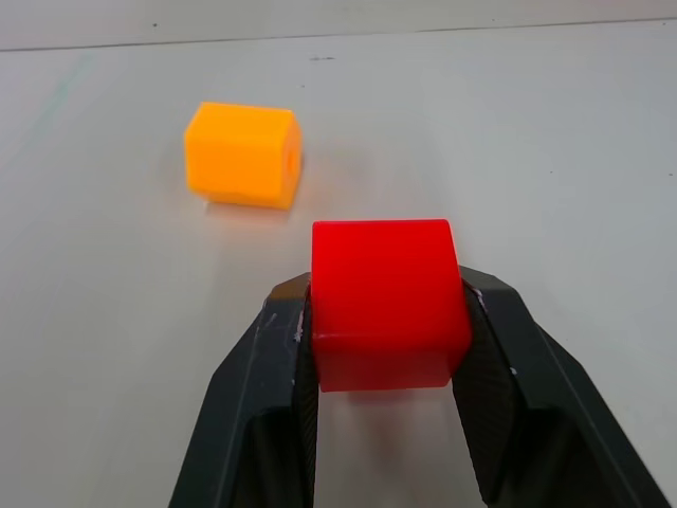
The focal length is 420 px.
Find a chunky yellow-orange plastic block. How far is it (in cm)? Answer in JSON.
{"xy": [243, 148], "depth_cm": 12.3}
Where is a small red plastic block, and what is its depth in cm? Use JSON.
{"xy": [391, 323], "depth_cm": 7.3}
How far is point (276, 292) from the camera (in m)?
0.08
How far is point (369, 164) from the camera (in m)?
0.16
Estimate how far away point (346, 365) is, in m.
0.08
